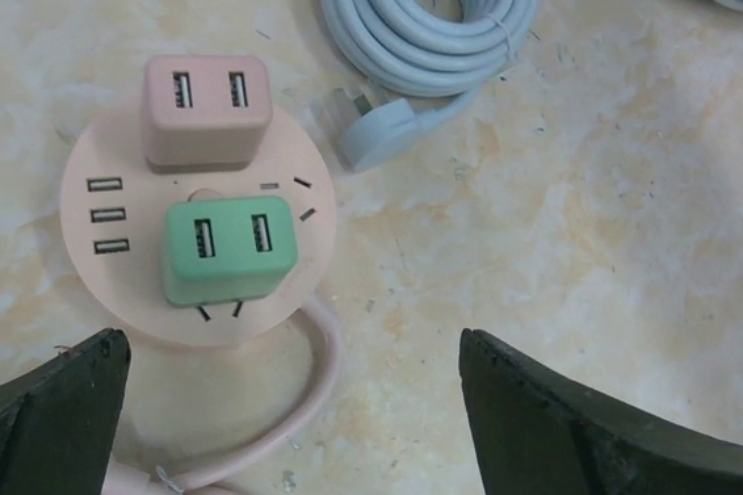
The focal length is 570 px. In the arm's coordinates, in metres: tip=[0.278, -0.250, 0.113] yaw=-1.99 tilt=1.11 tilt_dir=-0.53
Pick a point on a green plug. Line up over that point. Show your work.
Green plug: pixel (231, 250)
Going straight down, the gripper lands at: (238, 367)
Error right in the image ≈ -0.013 m
Error up in the image ≈ 0.030 m
Image right, in the arm's axes = (cos(yaw), sin(yaw)) = (cos(-1.99), sin(-1.99)) = (-0.407, -0.913)
Image up, in the arm's axes = (-sin(yaw), cos(yaw)) = (0.913, -0.407)
Move = error right · image right + error up · image up = -0.013 · (-0.407, -0.913) + 0.030 · (0.913, -0.407) = (0.033, 0.000) m
New position = tip + move = (0.278, -0.250) + (0.033, 0.000) = (0.311, -0.250) m
Length of the move = √(0.033² + 0.000²) = 0.033 m
Lined up already (within 0.02 m)? 0.033 ≥ 0.02, so no
